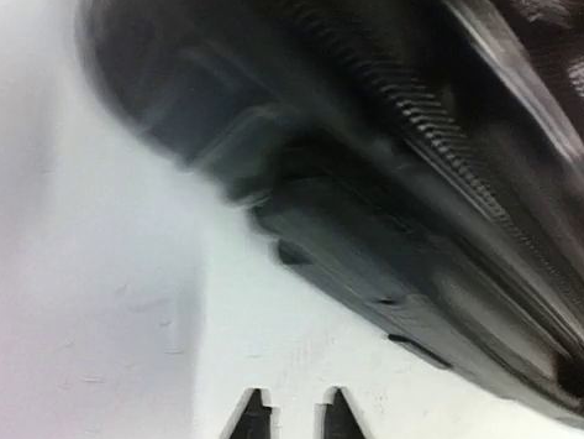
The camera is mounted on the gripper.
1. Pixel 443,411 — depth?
210 millimetres
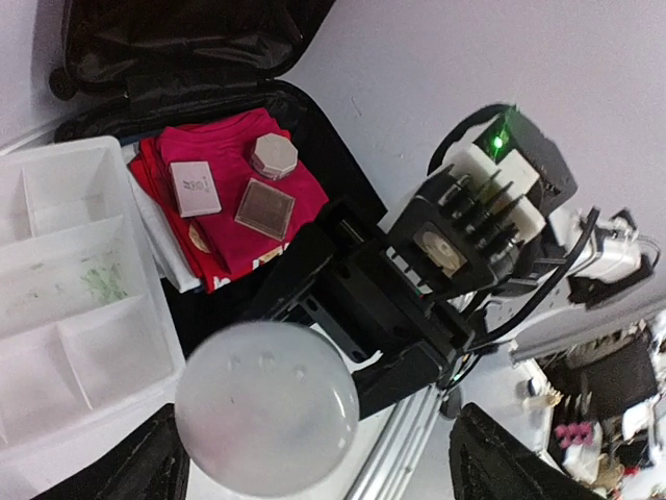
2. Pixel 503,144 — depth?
162 millimetres
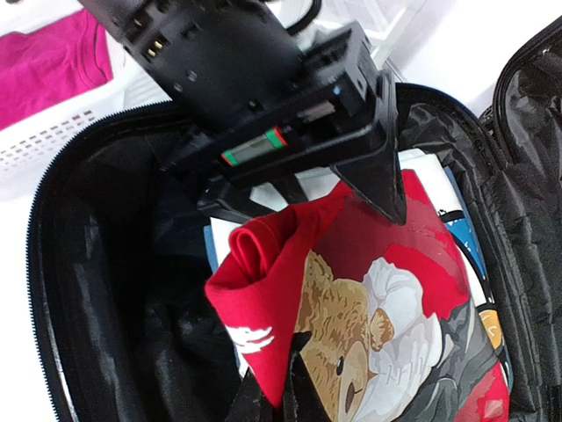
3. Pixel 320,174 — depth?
222 millimetres
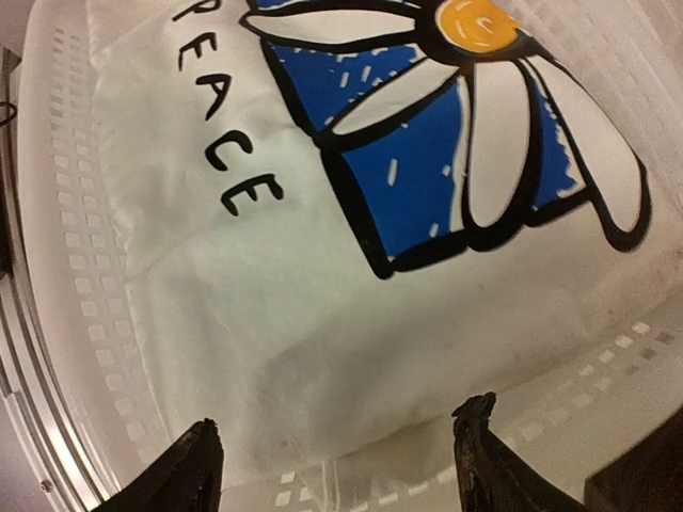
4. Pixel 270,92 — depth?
146 millimetres
